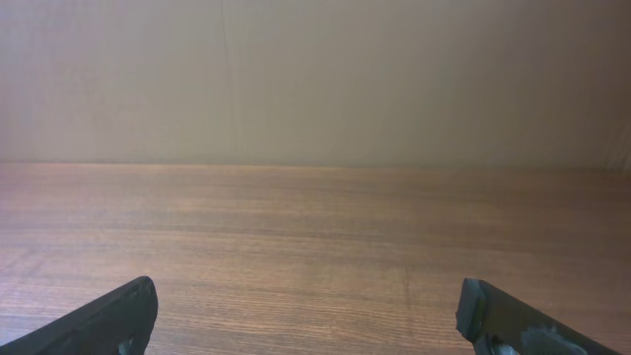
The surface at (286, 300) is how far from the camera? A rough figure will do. approximately 0.34 m
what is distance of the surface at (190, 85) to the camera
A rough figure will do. approximately 0.61 m
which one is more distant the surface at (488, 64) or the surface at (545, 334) the surface at (488, 64)
